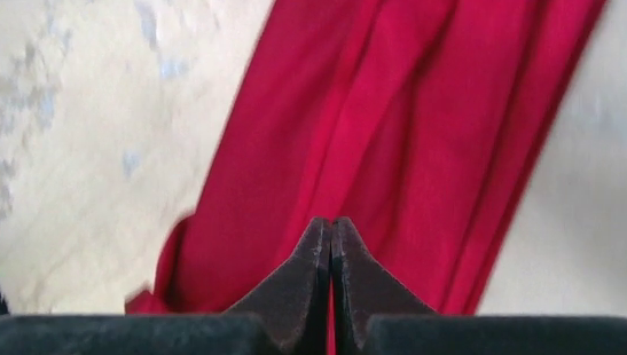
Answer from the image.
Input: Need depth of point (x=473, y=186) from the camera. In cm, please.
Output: 21.5
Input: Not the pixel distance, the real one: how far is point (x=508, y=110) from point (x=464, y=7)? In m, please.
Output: 0.052
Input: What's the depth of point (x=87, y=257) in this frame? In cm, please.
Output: 36.0
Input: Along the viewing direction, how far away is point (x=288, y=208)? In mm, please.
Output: 262
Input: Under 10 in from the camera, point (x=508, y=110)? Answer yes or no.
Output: Yes
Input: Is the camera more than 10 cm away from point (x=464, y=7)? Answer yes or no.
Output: Yes
